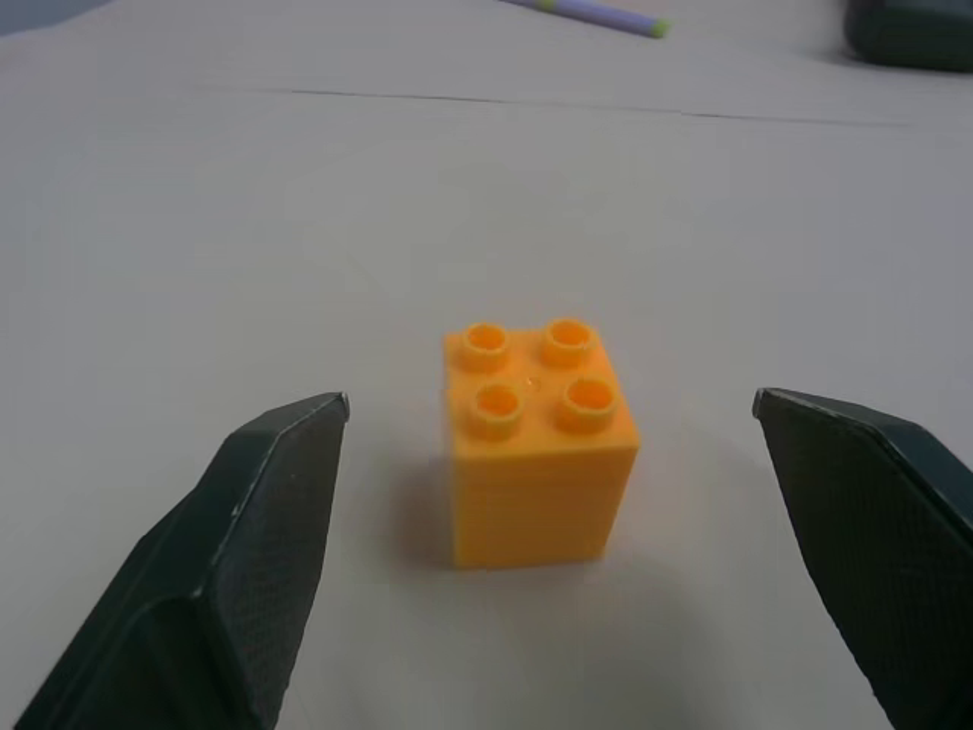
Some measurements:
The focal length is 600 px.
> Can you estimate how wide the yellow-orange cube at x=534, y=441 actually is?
3.1cm
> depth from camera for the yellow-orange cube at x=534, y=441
9.8cm
